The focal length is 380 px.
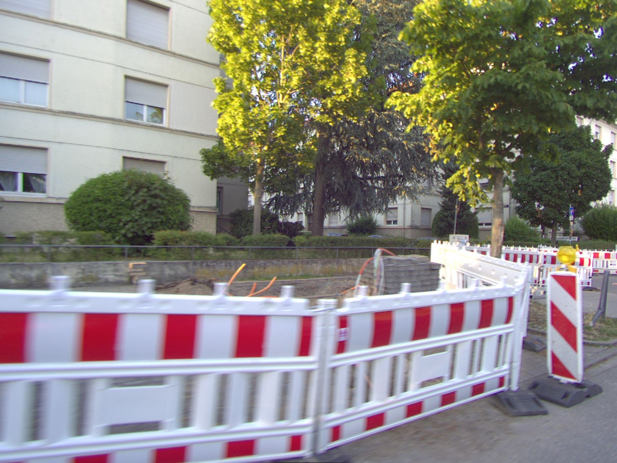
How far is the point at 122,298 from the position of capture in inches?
251

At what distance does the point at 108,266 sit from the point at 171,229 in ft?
5.03

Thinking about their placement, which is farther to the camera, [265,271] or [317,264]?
[317,264]

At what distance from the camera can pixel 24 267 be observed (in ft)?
24.4

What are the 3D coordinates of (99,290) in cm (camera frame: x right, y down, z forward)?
(-385, 104, 700)

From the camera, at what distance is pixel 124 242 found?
31.7 ft

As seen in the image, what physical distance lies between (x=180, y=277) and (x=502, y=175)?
290 inches

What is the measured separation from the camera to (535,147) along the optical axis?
7156 millimetres

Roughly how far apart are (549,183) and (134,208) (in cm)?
2432

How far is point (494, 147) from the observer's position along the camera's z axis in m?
7.85

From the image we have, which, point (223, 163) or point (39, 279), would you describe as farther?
point (223, 163)

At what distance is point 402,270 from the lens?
609cm

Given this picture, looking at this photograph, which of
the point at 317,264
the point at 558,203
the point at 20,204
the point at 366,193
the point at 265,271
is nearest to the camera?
the point at 265,271

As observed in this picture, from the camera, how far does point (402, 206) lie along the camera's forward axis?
34411mm

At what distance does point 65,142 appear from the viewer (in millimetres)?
13586

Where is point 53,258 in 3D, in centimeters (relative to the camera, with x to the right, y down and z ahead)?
(-515, 52, 767)

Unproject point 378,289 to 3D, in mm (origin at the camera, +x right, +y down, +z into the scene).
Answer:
(1094, 874, 5910)

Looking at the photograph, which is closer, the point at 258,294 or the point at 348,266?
the point at 258,294

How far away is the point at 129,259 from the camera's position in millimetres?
8028

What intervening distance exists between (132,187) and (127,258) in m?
2.38

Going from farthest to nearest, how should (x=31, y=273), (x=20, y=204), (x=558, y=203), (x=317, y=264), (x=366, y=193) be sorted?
1. (x=558, y=203)
2. (x=366, y=193)
3. (x=20, y=204)
4. (x=317, y=264)
5. (x=31, y=273)

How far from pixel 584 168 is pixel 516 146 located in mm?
20427

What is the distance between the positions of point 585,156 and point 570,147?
104 centimetres
